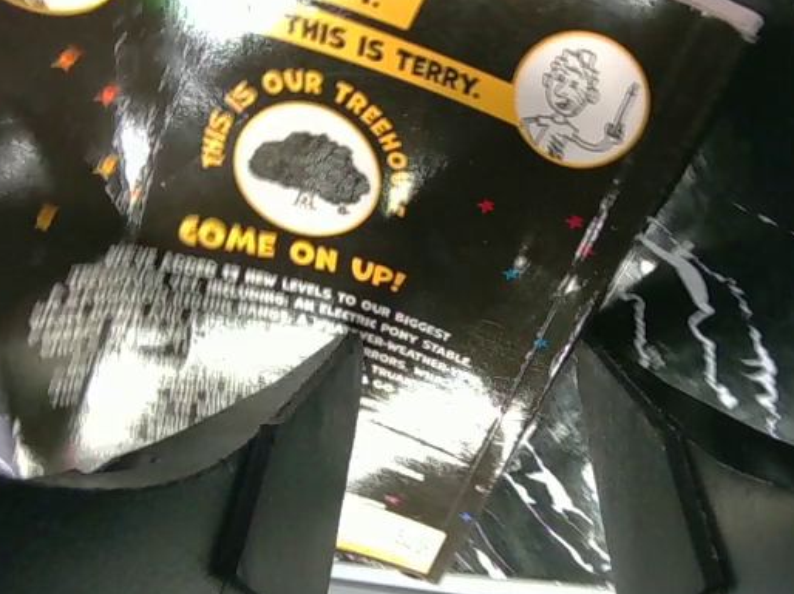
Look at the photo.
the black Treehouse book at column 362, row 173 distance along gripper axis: 11 mm.
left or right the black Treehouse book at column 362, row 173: Left.
